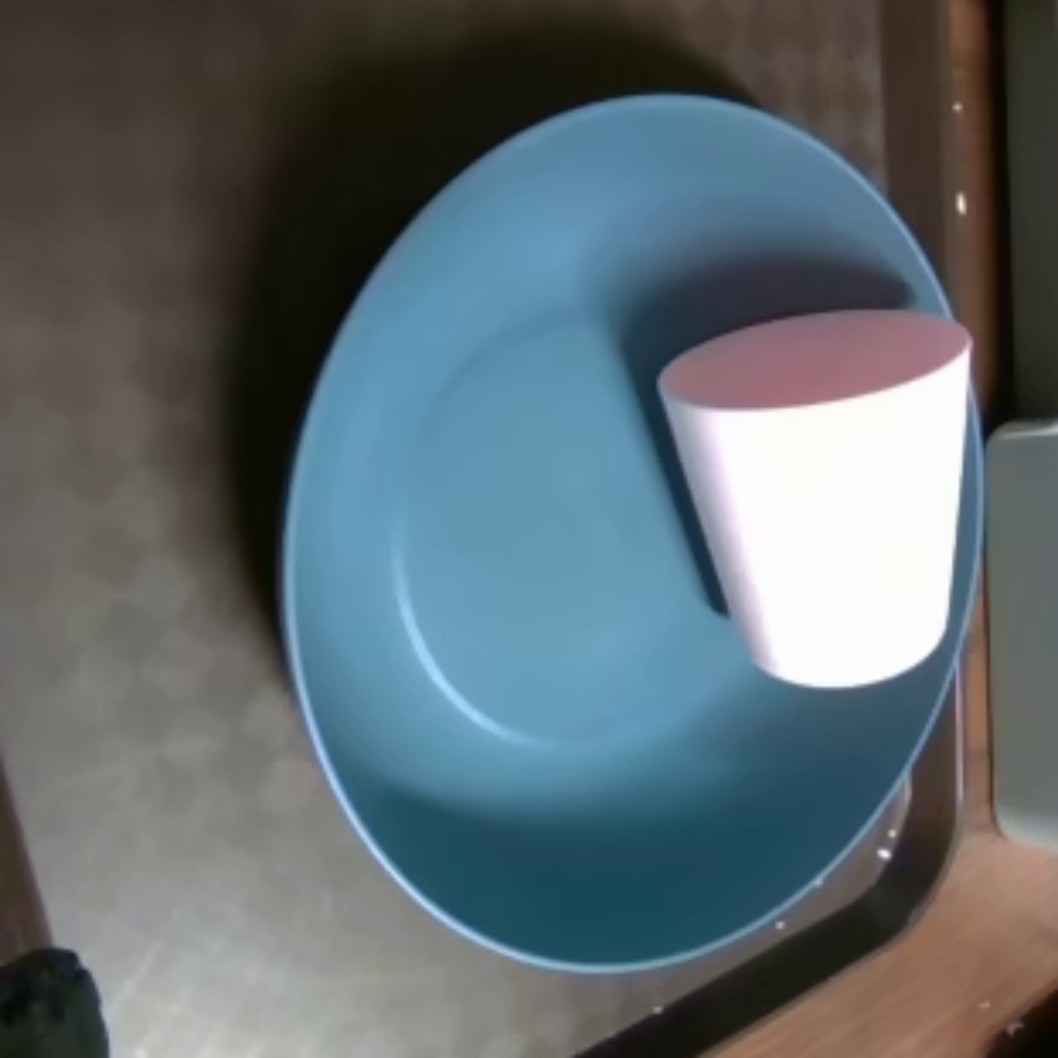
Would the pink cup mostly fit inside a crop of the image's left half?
No
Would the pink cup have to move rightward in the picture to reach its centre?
No
